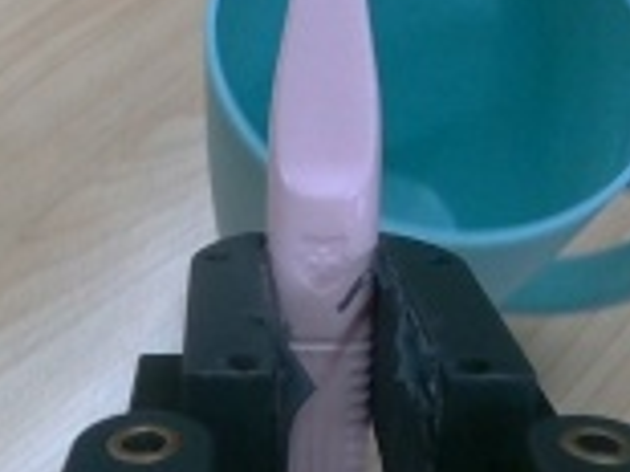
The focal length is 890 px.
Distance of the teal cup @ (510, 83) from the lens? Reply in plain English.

I'd say 0.222m.

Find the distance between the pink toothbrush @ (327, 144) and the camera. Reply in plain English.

0.094m, roughly.

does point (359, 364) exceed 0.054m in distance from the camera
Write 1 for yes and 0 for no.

1

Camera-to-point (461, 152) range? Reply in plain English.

Point (461, 152) sits about 0.248m away.

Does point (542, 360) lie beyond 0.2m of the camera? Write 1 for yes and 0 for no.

1

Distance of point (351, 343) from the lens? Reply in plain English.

0.098m.

